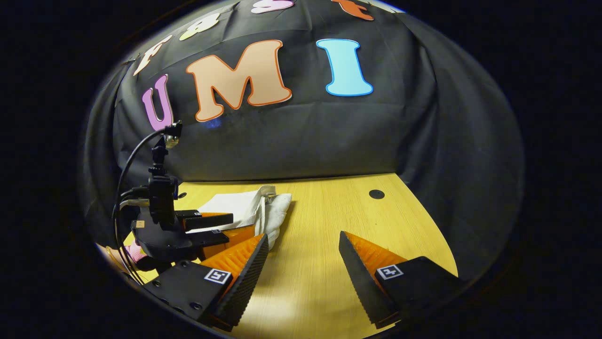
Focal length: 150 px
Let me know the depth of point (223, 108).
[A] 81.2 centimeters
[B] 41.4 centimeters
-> B
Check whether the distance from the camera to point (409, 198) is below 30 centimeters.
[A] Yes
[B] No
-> B
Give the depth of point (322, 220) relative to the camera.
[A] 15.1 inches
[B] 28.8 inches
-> A
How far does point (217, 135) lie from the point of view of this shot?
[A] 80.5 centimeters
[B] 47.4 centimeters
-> B
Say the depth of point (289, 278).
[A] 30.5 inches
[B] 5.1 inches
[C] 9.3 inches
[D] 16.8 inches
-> C
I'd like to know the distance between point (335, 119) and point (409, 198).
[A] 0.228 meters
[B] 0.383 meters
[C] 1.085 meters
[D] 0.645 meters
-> B
